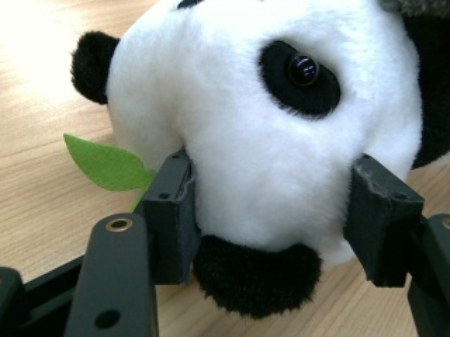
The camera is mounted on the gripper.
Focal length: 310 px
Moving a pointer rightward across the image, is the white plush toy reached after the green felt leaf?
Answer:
Yes
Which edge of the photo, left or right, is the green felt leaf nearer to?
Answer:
Left
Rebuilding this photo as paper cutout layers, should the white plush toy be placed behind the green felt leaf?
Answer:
No
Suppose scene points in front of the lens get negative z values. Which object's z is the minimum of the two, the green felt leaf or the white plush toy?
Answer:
The green felt leaf
